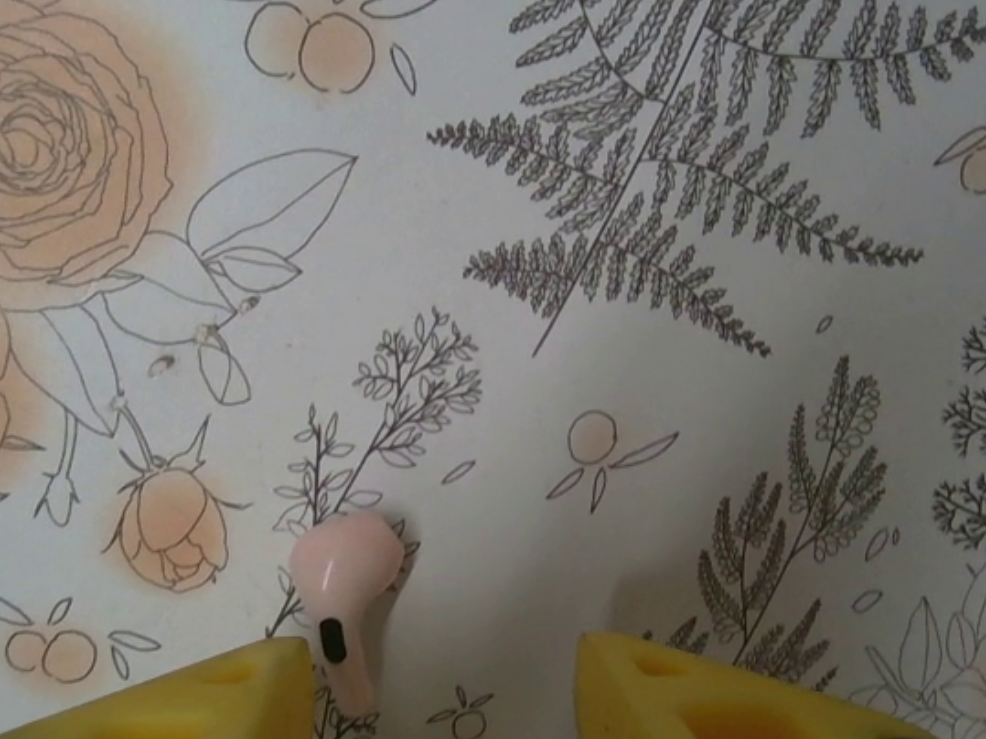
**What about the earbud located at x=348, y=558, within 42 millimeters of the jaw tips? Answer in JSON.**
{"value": true}

